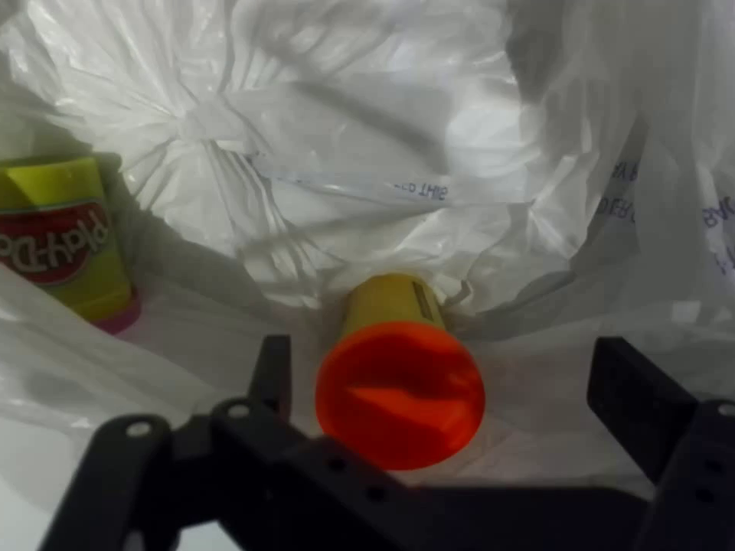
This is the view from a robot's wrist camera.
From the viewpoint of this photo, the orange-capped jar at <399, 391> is 6 inches away.
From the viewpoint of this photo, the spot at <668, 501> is 3 inches away.
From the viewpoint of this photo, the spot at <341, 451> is 4 inches away.
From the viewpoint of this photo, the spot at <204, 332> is 8 inches away.
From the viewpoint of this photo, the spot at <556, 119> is 7 inches away.
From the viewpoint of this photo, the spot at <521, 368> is 8 inches away.
